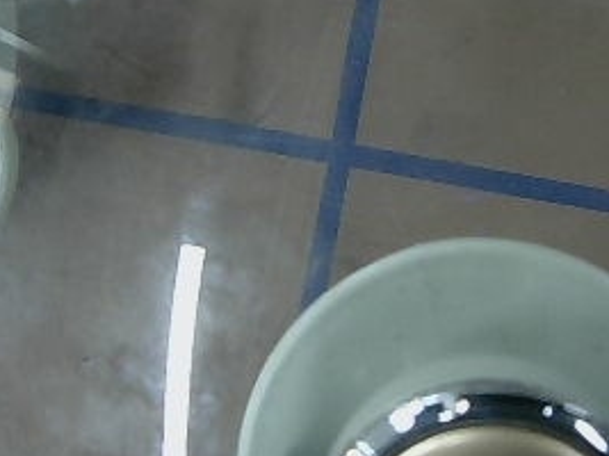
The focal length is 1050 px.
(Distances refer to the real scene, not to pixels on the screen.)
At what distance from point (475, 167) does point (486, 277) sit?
30.2 centimetres

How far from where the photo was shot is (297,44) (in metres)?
0.416

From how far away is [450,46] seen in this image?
1.399 ft

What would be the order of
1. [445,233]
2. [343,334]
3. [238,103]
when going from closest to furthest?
[343,334] → [238,103] → [445,233]

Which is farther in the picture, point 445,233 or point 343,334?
point 445,233

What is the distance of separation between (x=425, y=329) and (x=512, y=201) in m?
0.308

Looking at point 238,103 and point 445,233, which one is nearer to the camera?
point 238,103

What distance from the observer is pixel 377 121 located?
0.435m

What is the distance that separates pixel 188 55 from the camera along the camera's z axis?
403 millimetres

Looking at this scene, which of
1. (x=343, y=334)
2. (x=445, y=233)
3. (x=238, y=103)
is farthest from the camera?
(x=445, y=233)

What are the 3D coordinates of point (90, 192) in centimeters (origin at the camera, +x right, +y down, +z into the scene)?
(-7.3, -1.3, 37.2)

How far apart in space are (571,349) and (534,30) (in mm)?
303

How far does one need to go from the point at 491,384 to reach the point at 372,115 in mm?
306

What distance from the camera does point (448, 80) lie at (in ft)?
1.424

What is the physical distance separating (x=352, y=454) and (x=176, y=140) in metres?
0.289

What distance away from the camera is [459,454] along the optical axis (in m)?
0.130

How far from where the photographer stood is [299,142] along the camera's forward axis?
43.4 centimetres

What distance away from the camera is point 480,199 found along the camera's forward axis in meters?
0.449

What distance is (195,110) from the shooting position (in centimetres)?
41.4

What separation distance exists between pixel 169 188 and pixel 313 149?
0.235 ft

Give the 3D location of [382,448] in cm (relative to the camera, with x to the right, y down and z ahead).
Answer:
(1.0, 2.7, 13.4)

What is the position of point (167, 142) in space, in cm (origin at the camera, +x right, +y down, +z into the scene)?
(-5.2, -3.3, 40.8)
